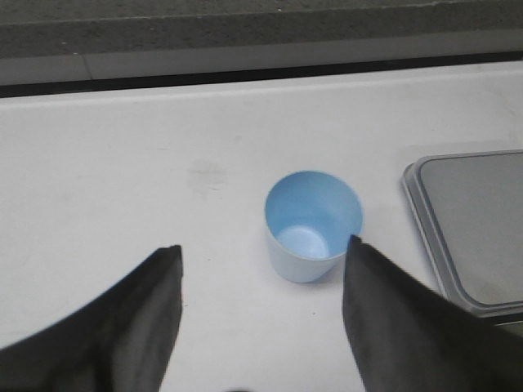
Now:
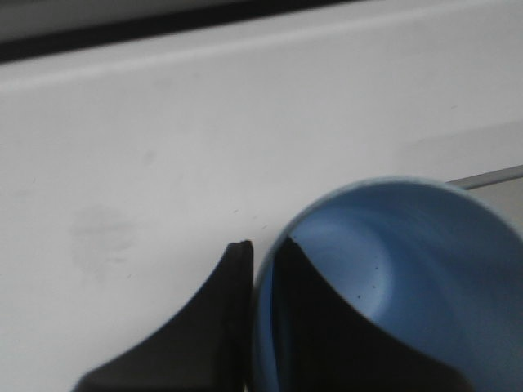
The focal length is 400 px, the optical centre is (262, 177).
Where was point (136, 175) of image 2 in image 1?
[229, 146]
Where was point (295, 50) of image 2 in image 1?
[328, 90]
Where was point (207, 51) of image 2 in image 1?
[275, 88]
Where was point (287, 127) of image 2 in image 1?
[322, 129]
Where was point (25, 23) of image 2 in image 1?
[176, 65]
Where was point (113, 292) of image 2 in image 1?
[210, 205]
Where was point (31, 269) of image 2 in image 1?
[164, 188]
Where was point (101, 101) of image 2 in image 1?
[212, 108]
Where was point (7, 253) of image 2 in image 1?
[151, 179]
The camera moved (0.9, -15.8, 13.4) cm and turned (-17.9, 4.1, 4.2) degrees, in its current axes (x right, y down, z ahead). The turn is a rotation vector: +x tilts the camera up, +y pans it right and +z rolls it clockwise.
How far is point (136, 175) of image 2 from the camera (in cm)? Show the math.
Match in image 1: (229, 146)
Lens distortion: small
Corrected for the turn = (229, 146) rotated by (17.9, -4.1, -4.2) degrees = (189, 16)
Shift in y = 16 - 175 = -159 px
Pixels from centre = 16 - 177 = -161 px
Depth = (focal length · move down - pixels from centre · move ahead) / shift = (400 · (-15.8) - (-161) · 13.4) / (-159) = (-6320 - (-2157.4)) / (-159) = -4162.6 / (-159) = 26.2 cm
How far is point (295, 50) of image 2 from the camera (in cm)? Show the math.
Match in image 1: (328, 90)
Lens distortion: small
Corrected for the turn = (328, 90) rotated by (17.9, -4.1, -4.2) degrees = (293, -58)
Shift in y = -58 - 50 = -108 px
Pixels from centre = -58 - 177 = -235 px
Depth = (focal length · move down - pixels from centre · move ahead) / shift = (400 · (-15.8) - (-235) · 13.4) / (-108) = (-6320 - (-3149)) / (-108) = -3171 / (-108) = 29.4 cm
